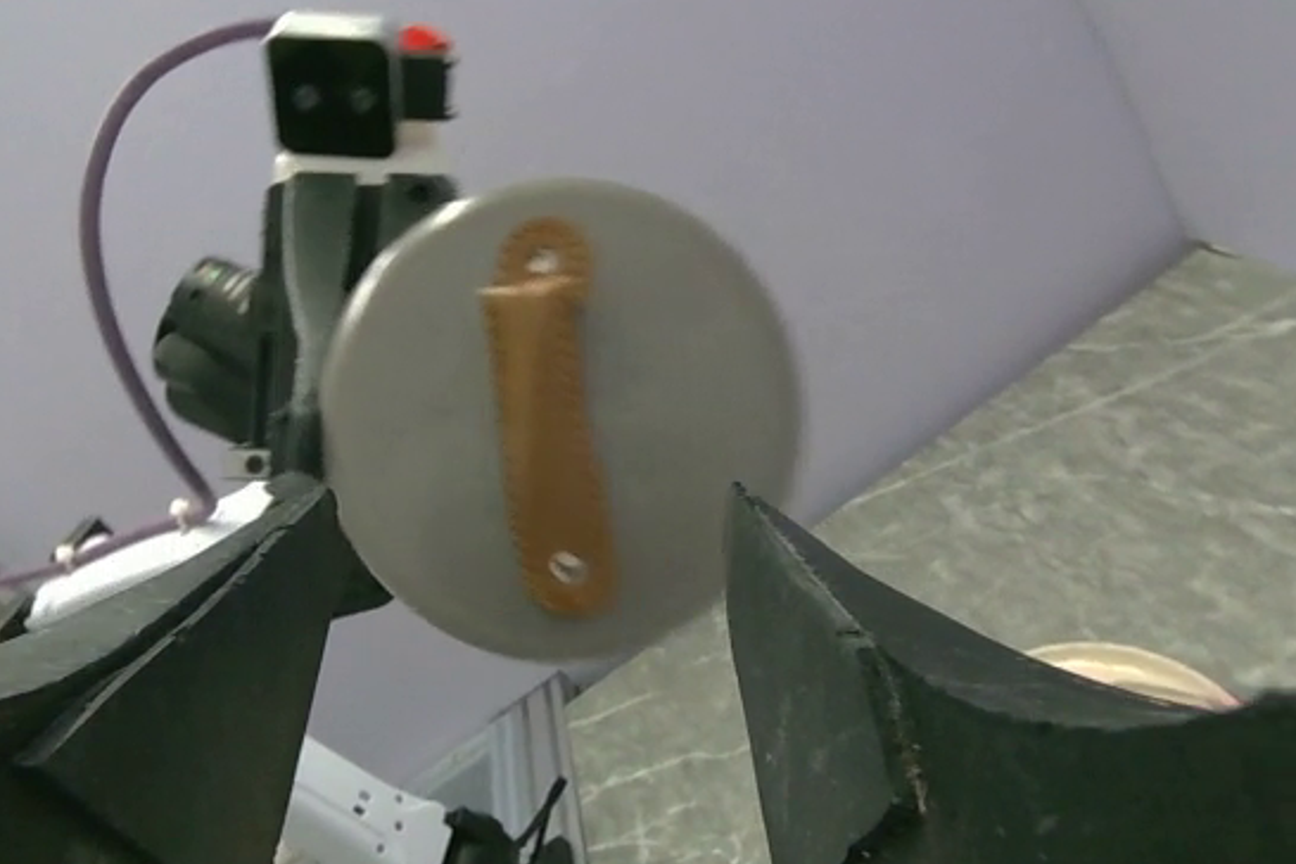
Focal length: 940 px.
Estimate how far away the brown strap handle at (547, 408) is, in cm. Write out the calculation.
Physical size: about 8.4 cm
Endpoints: (531, 220), (565, 618)
Apparent size = sqrt((565 - 531)^2 + (618 - 220)^2) = 399 px
Depth = focal length * physical size / apparent size = 940 * 8.4 / 399 = 19.8 cm
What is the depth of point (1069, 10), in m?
0.751
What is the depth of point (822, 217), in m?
0.793
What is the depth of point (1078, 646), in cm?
58.0
